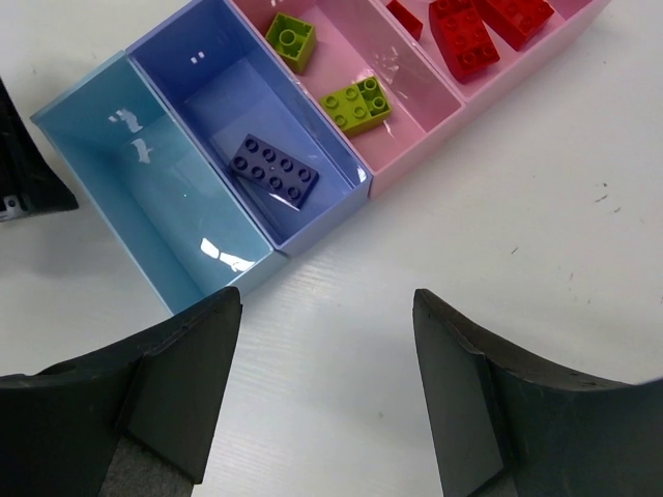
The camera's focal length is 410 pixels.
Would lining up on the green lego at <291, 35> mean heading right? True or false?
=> False.
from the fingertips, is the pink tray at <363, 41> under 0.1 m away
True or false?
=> False.
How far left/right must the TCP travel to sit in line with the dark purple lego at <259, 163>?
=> Left by 0.058 m.
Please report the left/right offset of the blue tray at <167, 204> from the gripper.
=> Left by 0.133 m.
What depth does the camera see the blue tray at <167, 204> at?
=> 0.323 m.
